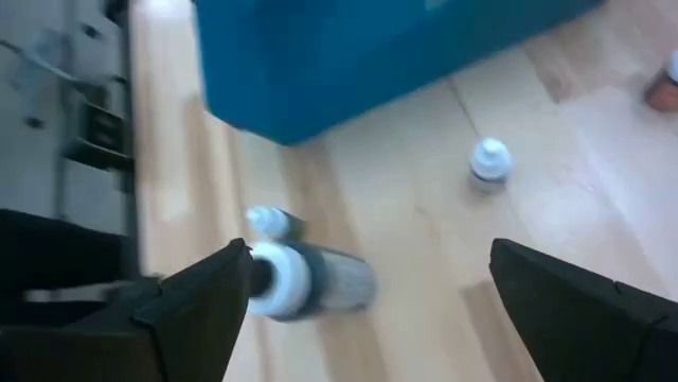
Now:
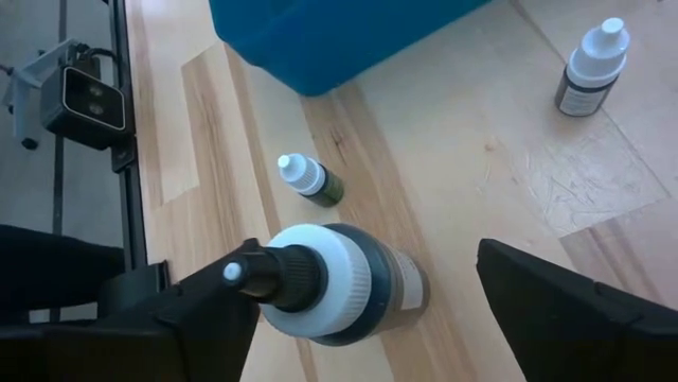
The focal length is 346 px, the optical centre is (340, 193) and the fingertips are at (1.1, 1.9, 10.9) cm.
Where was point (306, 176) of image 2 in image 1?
[273, 225]
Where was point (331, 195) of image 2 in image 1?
[293, 237]
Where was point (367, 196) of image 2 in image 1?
[325, 236]
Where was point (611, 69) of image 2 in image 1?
[497, 171]
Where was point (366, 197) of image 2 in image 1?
[324, 236]
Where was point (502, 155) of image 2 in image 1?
[429, 217]
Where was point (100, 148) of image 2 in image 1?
[103, 167]
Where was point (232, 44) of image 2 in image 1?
[218, 118]
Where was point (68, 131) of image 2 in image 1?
[82, 157]
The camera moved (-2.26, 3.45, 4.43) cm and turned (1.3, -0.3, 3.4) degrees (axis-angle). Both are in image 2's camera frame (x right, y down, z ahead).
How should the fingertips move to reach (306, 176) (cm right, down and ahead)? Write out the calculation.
In image 1: (273, 225)
Lens distortion: small
With the camera's turn undone = (273, 225) rotated by (-1.3, 0.3, -3.4) degrees = (277, 237)
Shift in y = 237 − 176 = 61 px
Pixels from centre = 237 − 193 = 44 px
Depth = (focal length × move down − pixels from centre × move ahead) ÷ shift = (346 × 3.45 − 44 × 4.43) ÷ 61 = (1193.7 − 194.92) ÷ 61 = 998.78 ÷ 61 = 16.4 cm
Right of the camera = (x − centre x) × depth ÷ focal length = (306 − 340) × 16.4 ÷ 346 = -1.6 cm
Down from the camera = (y − centre y) × depth ÷ focal length = (176 − 193) × 16.4 ÷ 346 = -0.8 cm
Offset = (right, down, depth) − fingertips = (-1.6, -0.8, 16.4) − (1.1, 1.9, 10.9) = (-2.7, -2.7, 5.5) cm
Between the fingers? no
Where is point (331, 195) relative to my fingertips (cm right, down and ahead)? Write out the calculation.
In image 1: (293, 237)
Lens distortion: small
With the camera's turn undone = (293, 237) rotated by (-1.3, 0.3, -3.4) degrees = (298, 248)
Shift in y = 248 − 195 = 53 px
Pixels from centre = 248 − 193 = 55 px
Depth = (focal length × move down − pixels from centre × move ahead) ÷ shift = (346 × 3.45 − 55 × 4.43) ÷ 53 = (1193.7 − 243.65) ÷ 53 = 950.05 ÷ 53 = 17.9 cm
Right of the camera = (x − centre x) × depth ÷ focal length = (331 − 340) × 17.9 ÷ 346 = -0.5 cm
Down from the camera = (y − centre y) × depth ÷ focal length = (195 − 193) × 17.9 ÷ 346 = 0.1 cm
Offset = (right, down, depth) − fingertips = (-0.5, 0.1, 17.9) − (1.1, 1.9, 10.9) = (-1.6, -1.8, 7.0) cm
Between the fingers? no
